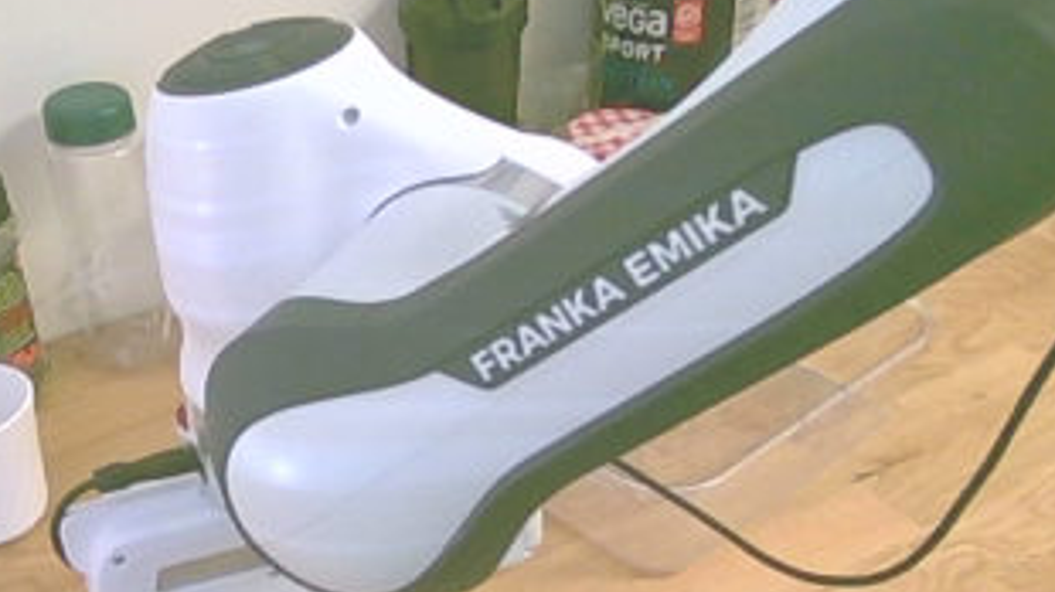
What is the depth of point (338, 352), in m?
0.345
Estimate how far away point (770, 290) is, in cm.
29.0
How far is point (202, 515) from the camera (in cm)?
52.8
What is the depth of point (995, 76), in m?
0.254
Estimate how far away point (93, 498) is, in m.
0.522
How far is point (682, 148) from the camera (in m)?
0.285
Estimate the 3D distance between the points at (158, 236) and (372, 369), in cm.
15.4
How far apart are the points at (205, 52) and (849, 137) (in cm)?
24.2
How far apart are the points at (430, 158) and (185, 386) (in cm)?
13.9
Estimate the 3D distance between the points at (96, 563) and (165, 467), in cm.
4.6
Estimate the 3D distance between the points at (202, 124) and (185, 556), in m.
0.188
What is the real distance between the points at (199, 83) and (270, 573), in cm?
21.4
